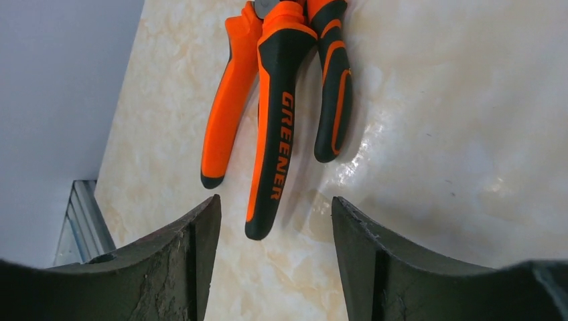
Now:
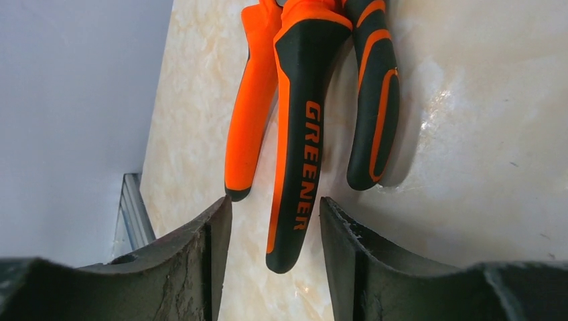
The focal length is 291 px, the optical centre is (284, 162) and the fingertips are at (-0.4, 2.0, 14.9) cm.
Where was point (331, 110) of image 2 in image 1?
[299, 103]
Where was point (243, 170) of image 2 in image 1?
[220, 159]
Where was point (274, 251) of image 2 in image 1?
[254, 218]
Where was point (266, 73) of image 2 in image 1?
[245, 72]
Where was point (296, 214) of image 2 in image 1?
[273, 184]
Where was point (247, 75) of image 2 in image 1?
[228, 73]
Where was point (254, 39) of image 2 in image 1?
[237, 43]
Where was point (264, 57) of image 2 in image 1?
[244, 58]
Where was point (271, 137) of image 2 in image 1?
[245, 130]
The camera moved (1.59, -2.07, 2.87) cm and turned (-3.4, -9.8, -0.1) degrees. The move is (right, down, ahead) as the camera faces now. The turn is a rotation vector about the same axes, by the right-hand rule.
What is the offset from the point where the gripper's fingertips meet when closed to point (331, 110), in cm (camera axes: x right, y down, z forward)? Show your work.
Same point in image 1: (299, 103)
Lens distortion: small
Corrected for the turn = (299, 103) rotated by (3.4, 9.8, 0.1) degrees = (351, 83)
Parallax in y = 83 - 110 = -27 px
Pixels from centre = 83 - 162 = -79 px
Depth = (focal length * move down - pixels from centre * move ahead) / parallax = (291 * (-2.07) - (-79) * 2.87) / (-27) = (-602.37 - (-226.73)) / (-27) = -375.64 / (-27) = 13.9 cm
Right of the camera = (x - centre x) * depth / focal length = (331 - 284) * 13.9 / 291 = 2.2 cm
Down from the camera = (y - centre y) * depth / focal length = (110 - 162) * 13.9 / 291 = -2.5 cm
From the fingertips = (right, down, depth) - fingertips = (2.2, -2.5, 13.9) - (-0.4, 2.0, 14.9) = (2.6, -4.5, -1.0) cm
Between the fingers? no
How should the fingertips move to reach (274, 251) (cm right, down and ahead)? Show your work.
Same point in image 1: (254, 218)
Lens distortion: small
Corrected for the turn = (254, 218) rotated by (3.4, 9.8, 0.1) degrees = (304, 200)
Parallax in y = 200 - 251 = -51 px
Pixels from centre = 200 - 162 = 38 px
Depth = (focal length * move down - pixels from centre * move ahead) / parallax = (291 * (-2.07) - 38 * 2.87) / (-51) = (-602.37 - 109.06) / (-51) = -711.43 / (-51) = 13.9 cm
Right of the camera = (x - centre x) * depth / focal length = (274 - 284) * 13.9 / 291 = -0.5 cm
Down from the camera = (y - centre y) * depth / focal length = (251 - 162) * 13.9 / 291 = 4.3 cm
From the fingertips = (right, down, depth) - fingertips = (-0.5, 4.3, 13.9) - (-0.4, 2.0, 14.9) = (-0.1, 2.3, -1.0) cm
Between the fingers? yes
